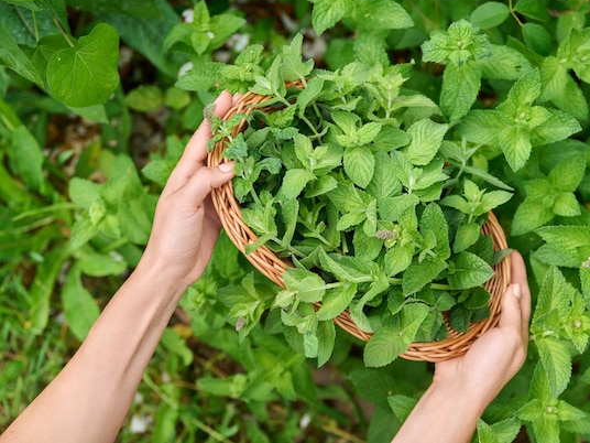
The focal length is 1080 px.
(1) How wide should I open the fingers to get around the fresh mint bunch? Round it.
Solution: 10 inches.
(2) Looking at the picture, what's the actual width of the broad green leaf @ x=86, y=68? Round it.
Solution: 3 inches.
(3) depth of the broad green leaf @ x=86, y=68
Round it.
Solution: 39 inches.
